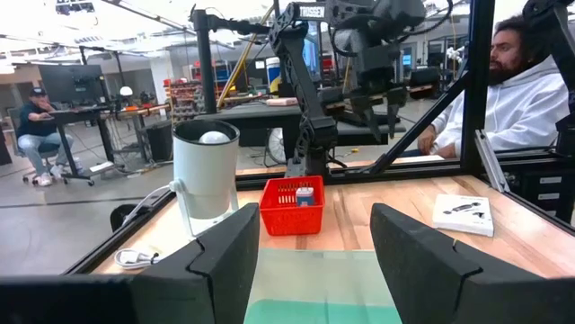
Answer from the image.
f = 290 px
From the lens, the surface at (272, 202) is about 58.6 centimetres away.
Measured from the camera, the surface at (131, 191) is 319.7 centimetres away.
Looking at the surface at (347, 186) and the surface at (39, 132), the camera sits closer to the surface at (347, 186).
The surface at (433, 286) and the surface at (131, 191) are 361.2 centimetres apart.
The distance from the camera to the surface at (493, 267) is 6.1 centimetres.
From the viewpoint of this photo, the surface at (9, 186) is 378.4 centimetres away.
The depth of the surface at (433, 286) is 6.8 centimetres.
